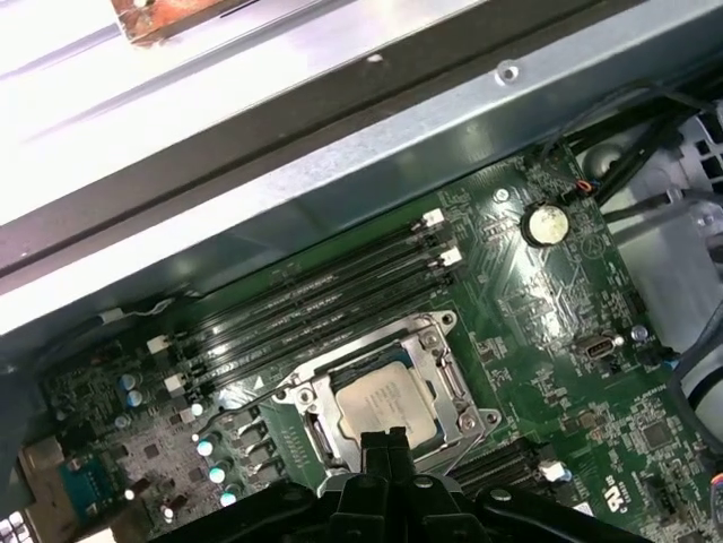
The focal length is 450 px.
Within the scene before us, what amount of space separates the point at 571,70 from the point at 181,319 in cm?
20.8

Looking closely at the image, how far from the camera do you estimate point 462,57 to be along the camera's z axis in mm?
81

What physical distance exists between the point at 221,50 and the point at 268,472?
23.3 centimetres

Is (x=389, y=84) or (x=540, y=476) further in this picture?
(x=540, y=476)

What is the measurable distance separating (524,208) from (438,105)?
165 millimetres

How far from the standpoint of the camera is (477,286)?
23.1 cm

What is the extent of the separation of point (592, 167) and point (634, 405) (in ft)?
0.422

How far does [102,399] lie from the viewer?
233 millimetres

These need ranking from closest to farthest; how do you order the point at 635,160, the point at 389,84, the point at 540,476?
1. the point at 389,84
2. the point at 540,476
3. the point at 635,160

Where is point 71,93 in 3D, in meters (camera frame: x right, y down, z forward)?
(-0.166, -0.106, 0.257)

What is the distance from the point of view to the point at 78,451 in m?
0.230

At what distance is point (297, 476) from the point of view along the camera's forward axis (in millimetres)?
230

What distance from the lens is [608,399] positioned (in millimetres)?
230

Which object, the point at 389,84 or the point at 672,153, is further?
the point at 672,153

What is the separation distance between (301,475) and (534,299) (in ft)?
0.496

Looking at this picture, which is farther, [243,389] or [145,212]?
[243,389]

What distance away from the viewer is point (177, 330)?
0.230m

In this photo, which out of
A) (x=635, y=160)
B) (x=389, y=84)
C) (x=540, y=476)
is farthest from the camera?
(x=635, y=160)

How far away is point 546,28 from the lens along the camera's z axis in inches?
3.23

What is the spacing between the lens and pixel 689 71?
22.3cm

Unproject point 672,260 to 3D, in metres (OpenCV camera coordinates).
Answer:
(0.173, -0.009, 0.244)

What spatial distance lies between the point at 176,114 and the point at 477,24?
0.223m

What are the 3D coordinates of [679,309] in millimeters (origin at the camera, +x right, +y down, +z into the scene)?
(176, 18, 243)
